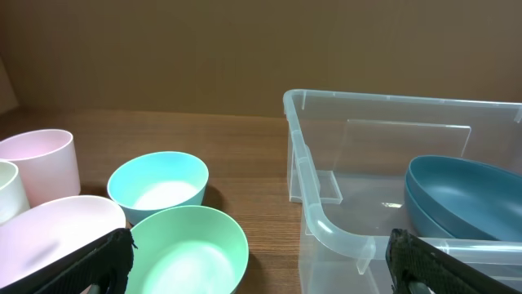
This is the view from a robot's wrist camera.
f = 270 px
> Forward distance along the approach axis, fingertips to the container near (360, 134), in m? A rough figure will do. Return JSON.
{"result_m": 0.29}
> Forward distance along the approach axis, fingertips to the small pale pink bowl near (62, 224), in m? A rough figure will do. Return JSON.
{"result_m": 0.15}
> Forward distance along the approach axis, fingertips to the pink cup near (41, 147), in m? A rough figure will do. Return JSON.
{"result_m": 0.23}
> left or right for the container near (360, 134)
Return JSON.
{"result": "right"}
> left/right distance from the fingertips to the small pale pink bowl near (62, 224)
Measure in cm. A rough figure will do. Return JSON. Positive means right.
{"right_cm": -22}
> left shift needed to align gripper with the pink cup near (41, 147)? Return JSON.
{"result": true}
